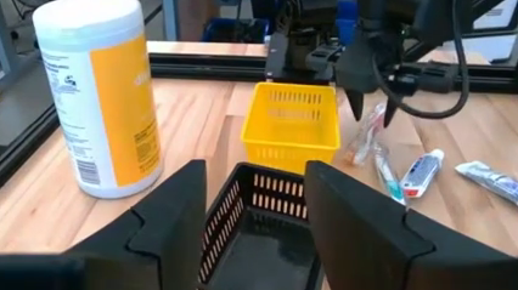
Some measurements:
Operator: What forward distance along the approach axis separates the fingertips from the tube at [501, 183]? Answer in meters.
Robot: Estimated 0.284 m.
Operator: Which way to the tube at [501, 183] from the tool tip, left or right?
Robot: For the tube at [501, 183], it's right.
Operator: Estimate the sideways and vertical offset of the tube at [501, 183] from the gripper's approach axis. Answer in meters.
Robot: It's 0.299 m to the right and 0.166 m down.
